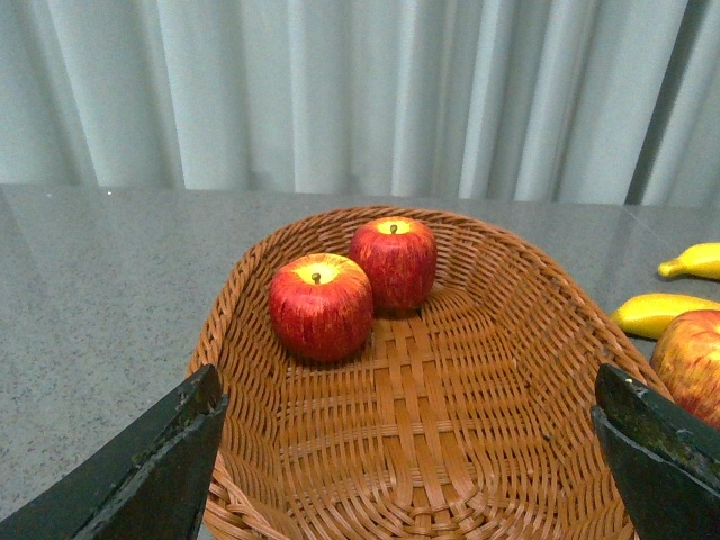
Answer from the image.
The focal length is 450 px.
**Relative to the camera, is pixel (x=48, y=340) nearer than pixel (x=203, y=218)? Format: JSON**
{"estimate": true}

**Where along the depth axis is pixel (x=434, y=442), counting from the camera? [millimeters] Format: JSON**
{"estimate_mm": 253}

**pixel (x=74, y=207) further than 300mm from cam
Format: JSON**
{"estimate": true}

